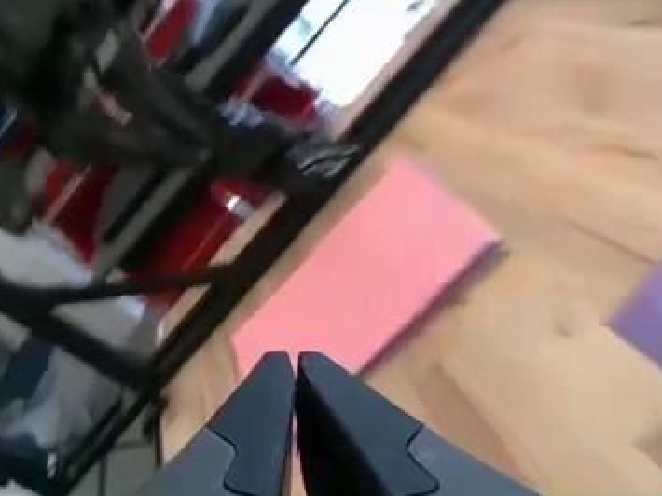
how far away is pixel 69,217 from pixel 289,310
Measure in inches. They're about 63.8 in apart.
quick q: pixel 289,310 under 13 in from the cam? no
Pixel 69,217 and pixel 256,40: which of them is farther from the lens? My answer is pixel 69,217.
